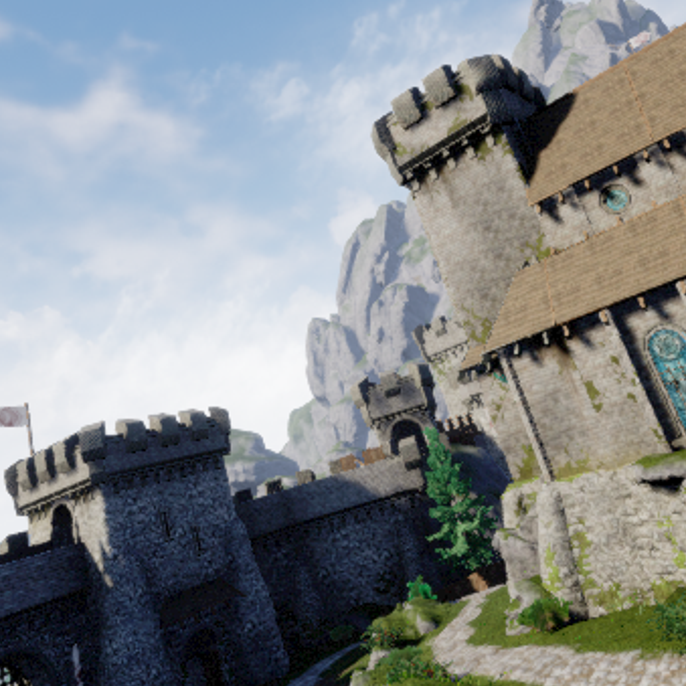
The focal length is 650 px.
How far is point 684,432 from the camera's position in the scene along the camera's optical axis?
24.6 m

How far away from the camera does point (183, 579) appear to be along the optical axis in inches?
1716

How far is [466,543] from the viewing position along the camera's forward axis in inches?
1777

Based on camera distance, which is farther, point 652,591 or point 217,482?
point 217,482

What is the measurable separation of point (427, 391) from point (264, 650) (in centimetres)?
2262

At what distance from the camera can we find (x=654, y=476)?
2327 centimetres

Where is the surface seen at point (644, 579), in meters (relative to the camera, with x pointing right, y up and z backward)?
(10.72, -8.11, -25.13)

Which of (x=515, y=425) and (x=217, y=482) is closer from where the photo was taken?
(x=515, y=425)

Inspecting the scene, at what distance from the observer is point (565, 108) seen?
31.8 m

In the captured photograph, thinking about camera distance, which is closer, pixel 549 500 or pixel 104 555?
pixel 549 500

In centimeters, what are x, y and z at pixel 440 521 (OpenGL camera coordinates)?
(652, -1152, -4673)

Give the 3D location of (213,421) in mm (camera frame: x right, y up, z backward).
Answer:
(-9446, -5294, -48528)

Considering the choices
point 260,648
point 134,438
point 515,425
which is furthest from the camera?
point 260,648

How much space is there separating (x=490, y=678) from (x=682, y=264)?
1558 centimetres

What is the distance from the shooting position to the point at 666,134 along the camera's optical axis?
26360 mm

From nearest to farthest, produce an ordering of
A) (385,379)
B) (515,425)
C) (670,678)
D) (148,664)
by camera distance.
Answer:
(670,678) → (515,425) → (148,664) → (385,379)

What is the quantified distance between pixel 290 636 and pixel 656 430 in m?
34.6

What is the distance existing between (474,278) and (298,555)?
2904cm

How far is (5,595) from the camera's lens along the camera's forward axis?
38268mm

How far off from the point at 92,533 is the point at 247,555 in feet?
35.3

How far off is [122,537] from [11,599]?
6.35m

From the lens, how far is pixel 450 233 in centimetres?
3361

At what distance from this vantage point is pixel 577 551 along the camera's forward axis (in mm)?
26694
